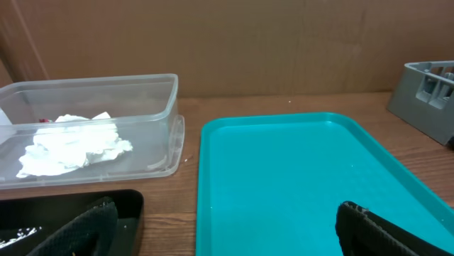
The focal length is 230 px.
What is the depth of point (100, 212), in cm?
8.3
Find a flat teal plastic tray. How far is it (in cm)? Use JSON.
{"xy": [298, 163], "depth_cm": 36.9}
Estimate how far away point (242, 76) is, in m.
0.587
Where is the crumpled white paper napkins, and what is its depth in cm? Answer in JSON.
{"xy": [71, 146], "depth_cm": 33.4}
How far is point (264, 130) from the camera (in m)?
0.455
